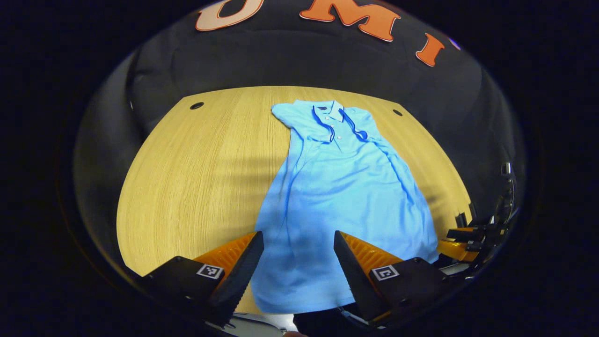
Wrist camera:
Prompt: Is the spot at (186, 220) set back farther from the camera than the spot at (286, 106)? Yes or no?
Response: No

Prompt: Which is the more distant of the spot at (358, 244) and the spot at (258, 243)?
Response: The spot at (258, 243)

Prompt: Does the spot at (230, 271) or the spot at (326, 252) sit farther from the camera?
Response: The spot at (326, 252)

